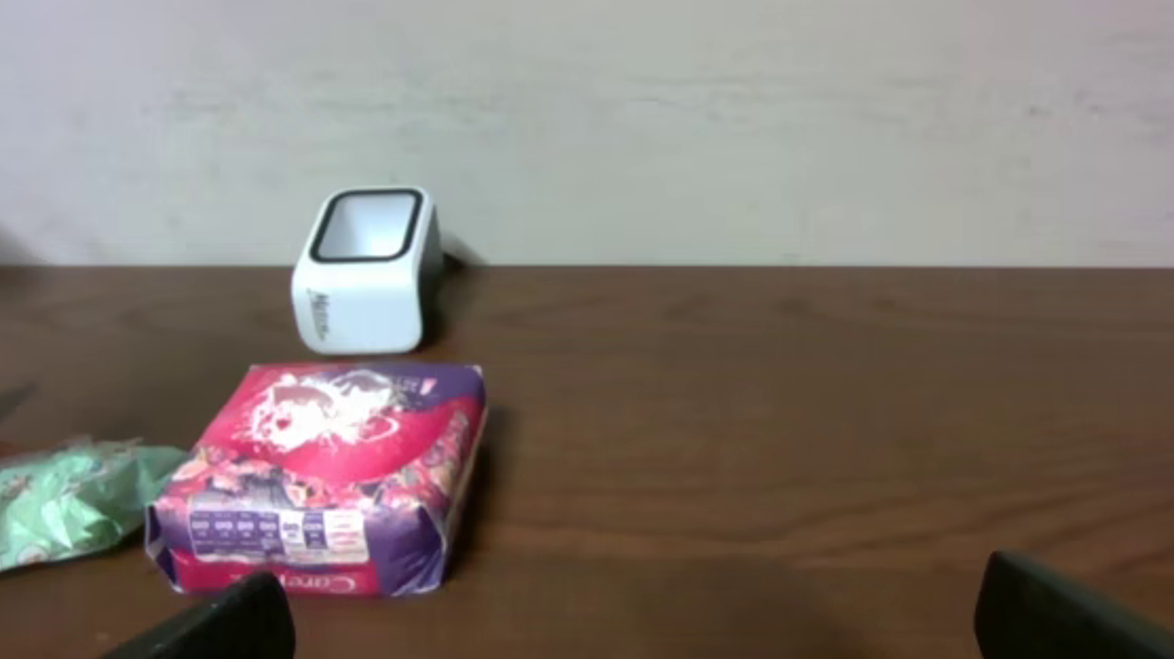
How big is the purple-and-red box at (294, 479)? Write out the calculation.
Real size ≈ 12.2 cm
Edge pixels: (172, 479), (467, 479)
Apparent size = 467 − 172 = 295 px
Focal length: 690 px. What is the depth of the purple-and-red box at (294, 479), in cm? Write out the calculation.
Distance from the camera = focal length × real size / apparent size = 690 × 12.2 / 295 = 28.5 cm
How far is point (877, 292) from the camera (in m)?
0.541
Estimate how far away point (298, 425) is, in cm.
30.9
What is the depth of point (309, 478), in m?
0.286
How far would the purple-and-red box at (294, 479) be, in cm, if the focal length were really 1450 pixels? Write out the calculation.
Distance from the camera = focal length × real size / apparent size = 1450 × 12.2 / 295 = 60.0 cm
